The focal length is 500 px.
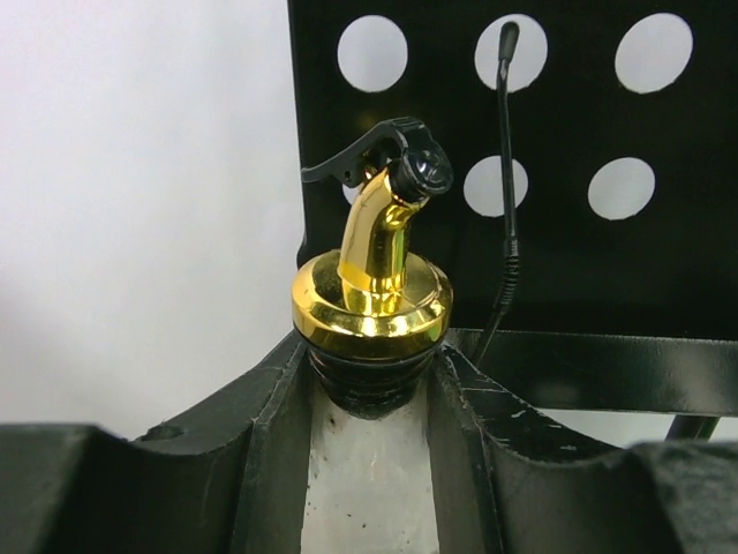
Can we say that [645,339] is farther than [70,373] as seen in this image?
No

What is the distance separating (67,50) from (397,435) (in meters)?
0.283

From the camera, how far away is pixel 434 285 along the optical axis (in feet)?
0.358

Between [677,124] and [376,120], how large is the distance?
0.318ft

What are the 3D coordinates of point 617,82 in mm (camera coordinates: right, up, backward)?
(78, 61, -155)

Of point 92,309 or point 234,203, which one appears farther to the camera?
point 92,309

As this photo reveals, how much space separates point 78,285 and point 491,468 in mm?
358

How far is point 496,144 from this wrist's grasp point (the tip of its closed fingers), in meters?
0.079

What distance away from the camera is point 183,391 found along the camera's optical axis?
40.9 centimetres

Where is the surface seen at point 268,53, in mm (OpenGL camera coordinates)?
(-58, 128, -286)

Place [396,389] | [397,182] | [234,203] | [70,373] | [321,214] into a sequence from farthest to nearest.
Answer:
[70,373], [234,203], [321,214], [396,389], [397,182]

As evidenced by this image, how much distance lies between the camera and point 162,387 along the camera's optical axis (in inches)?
15.87

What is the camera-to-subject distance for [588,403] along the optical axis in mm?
181

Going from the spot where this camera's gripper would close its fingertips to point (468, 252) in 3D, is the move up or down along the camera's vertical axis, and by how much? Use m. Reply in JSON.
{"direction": "up", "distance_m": 0.029}

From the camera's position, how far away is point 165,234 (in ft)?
1.104

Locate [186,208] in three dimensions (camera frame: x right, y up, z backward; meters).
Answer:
(-0.121, 0.045, -0.329)

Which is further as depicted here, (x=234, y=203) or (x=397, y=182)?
(x=234, y=203)

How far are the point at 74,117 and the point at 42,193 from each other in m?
0.056

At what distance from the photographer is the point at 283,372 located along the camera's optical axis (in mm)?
106

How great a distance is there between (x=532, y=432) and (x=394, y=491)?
69mm

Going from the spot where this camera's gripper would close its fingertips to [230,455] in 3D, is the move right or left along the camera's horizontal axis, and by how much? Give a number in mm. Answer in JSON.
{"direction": "left", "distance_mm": 17}

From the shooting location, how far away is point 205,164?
0.315 metres

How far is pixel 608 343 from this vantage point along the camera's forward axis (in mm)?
195

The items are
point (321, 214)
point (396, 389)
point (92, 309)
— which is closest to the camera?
point (396, 389)

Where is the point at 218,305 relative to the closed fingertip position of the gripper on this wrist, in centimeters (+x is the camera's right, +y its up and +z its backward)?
(-11.2, -0.2, -22.1)

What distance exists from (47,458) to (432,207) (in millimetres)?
159

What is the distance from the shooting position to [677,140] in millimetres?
161
